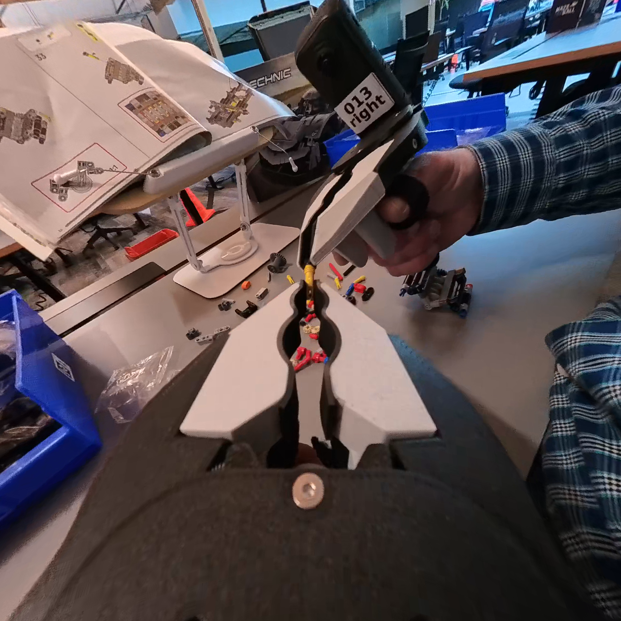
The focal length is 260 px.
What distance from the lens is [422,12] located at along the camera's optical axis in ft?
16.070

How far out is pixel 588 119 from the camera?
203mm

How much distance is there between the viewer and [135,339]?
38.4cm

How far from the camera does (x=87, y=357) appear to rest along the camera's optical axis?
1.250 feet

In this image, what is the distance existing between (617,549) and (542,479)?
6.1cm

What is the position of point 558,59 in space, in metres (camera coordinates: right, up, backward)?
(1.040, 1.052, -1.091)

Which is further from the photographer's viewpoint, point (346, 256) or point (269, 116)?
point (269, 116)

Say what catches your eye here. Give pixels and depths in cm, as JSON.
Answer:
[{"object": "partly built model", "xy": [437, 292], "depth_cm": 28.0}, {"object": "open instruction booklet", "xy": [101, 117], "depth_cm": 30.4}, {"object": "stand", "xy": [232, 265], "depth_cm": 47.3}, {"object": "grey table", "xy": [504, 336], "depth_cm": 24.0}]

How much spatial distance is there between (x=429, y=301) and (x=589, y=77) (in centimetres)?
250.4

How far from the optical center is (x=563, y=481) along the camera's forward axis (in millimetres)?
147

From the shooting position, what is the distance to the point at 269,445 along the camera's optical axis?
7.3cm

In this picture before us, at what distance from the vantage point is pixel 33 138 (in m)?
0.276

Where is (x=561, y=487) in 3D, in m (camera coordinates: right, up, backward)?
(0.140, -0.099, -0.146)

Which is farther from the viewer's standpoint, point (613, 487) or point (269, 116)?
point (269, 116)

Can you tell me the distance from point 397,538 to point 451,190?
0.738 feet

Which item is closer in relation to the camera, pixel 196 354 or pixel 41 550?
pixel 41 550

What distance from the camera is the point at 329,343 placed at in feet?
0.330

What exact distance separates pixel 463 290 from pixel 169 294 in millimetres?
451
